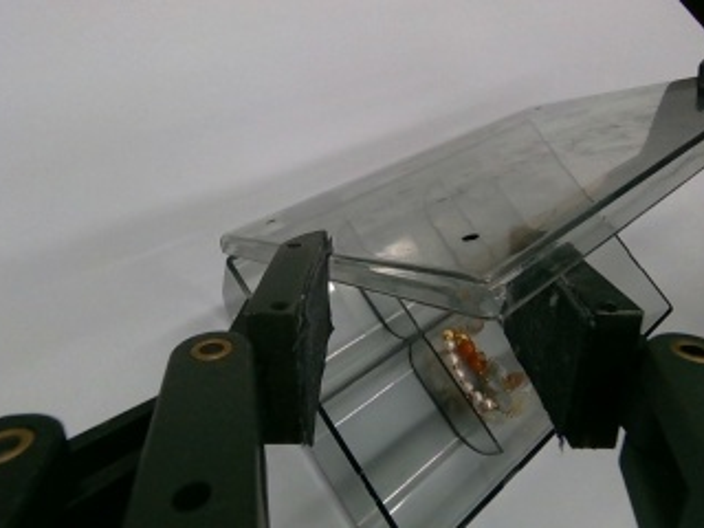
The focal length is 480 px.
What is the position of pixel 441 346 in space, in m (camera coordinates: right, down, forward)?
(0.043, 0.039, 0.226)

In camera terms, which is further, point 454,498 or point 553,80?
point 553,80

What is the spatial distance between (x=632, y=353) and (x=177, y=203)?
200mm

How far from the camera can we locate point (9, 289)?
0.189 m

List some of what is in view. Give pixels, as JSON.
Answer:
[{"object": "clear flat plastic lid", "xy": [478, 210]}]

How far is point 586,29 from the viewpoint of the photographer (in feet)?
1.305

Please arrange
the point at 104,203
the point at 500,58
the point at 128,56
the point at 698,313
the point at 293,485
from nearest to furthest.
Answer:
1. the point at 293,485
2. the point at 104,203
3. the point at 128,56
4. the point at 698,313
5. the point at 500,58

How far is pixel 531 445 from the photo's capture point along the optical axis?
185mm

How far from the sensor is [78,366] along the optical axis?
185 mm

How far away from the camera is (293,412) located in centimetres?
8.0

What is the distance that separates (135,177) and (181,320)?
7.2 centimetres

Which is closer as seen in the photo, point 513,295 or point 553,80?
point 513,295

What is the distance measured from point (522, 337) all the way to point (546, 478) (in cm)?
17.1

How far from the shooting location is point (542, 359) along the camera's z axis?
0.273 ft

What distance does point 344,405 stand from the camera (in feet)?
0.678

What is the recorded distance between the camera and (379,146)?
0.900 feet

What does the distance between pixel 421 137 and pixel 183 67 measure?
0.452 ft

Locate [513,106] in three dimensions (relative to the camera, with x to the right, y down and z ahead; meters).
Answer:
(0.113, -0.110, 0.327)
